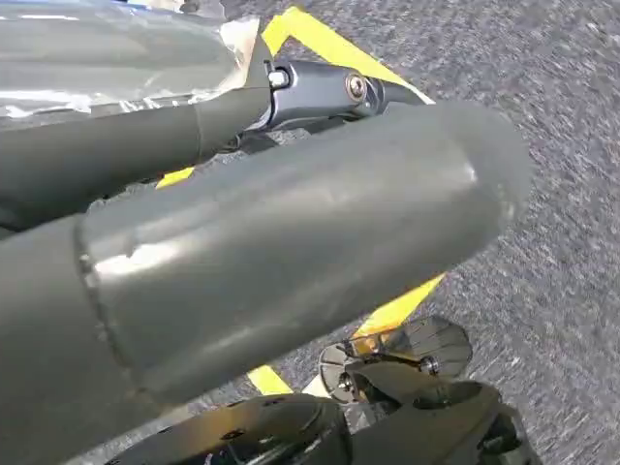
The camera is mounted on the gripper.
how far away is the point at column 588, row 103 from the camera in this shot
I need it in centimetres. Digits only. 34.4
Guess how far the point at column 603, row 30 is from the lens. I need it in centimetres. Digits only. 34.0
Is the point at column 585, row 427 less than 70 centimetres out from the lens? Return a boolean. true
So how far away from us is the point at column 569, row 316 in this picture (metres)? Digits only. 0.350
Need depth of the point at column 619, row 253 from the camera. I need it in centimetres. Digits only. 33.9
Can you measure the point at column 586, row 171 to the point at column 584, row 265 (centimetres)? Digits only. 8.3
